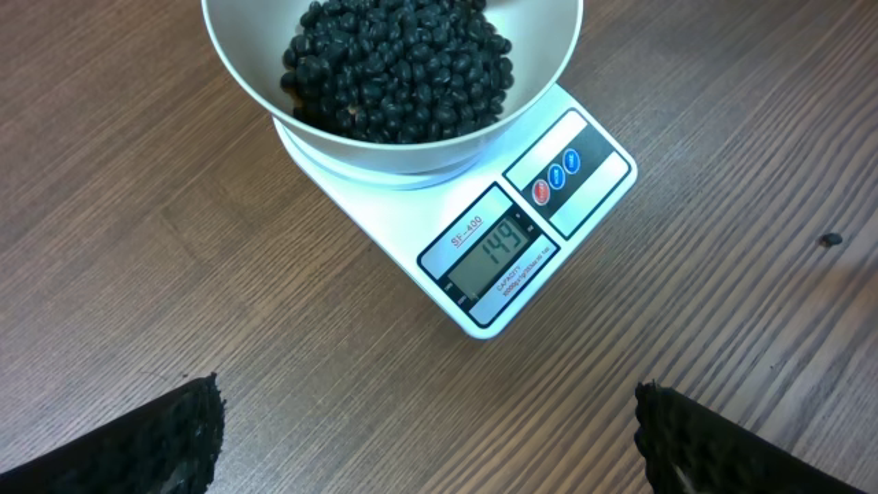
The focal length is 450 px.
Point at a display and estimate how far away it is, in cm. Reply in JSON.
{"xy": [504, 242], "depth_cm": 25.9}
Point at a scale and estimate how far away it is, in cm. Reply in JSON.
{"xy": [480, 225], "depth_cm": 25.8}
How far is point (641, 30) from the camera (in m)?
0.326
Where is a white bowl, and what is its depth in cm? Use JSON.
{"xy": [254, 26], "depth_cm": 22.1}
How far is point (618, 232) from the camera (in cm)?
28.7
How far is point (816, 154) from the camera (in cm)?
31.3
